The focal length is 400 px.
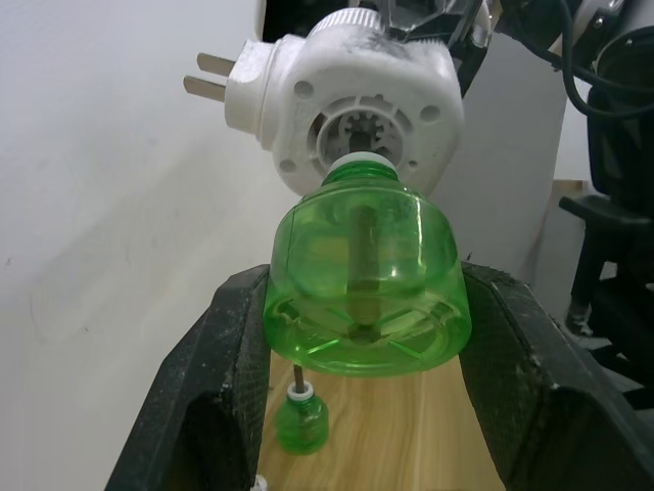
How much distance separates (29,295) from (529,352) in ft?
0.96

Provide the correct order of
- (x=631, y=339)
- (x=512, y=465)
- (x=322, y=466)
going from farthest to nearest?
(x=631, y=339) > (x=322, y=466) > (x=512, y=465)

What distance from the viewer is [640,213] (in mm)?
833

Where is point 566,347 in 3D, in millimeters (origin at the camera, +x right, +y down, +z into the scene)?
(38, 16, 62)

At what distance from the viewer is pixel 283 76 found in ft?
0.37

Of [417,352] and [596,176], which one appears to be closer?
[417,352]

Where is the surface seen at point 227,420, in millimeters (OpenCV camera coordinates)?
(-14, 27, 60)

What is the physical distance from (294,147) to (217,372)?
0.08 metres

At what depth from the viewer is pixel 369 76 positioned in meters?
0.11

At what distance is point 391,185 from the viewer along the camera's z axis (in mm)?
88

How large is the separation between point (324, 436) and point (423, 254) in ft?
0.92

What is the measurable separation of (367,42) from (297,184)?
0.158 ft

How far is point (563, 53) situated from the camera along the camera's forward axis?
0.817 ft

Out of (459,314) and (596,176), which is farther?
(596,176)

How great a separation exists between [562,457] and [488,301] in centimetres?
2.7

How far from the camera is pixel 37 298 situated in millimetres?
262

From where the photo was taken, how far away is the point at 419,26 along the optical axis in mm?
113

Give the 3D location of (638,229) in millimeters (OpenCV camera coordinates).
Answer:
(646, -29, 808)

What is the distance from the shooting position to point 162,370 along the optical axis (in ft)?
0.21

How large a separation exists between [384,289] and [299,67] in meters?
0.07

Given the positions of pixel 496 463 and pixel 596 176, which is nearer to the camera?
pixel 496 463

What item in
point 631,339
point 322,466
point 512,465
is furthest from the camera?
point 631,339

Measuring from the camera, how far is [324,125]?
0.378ft
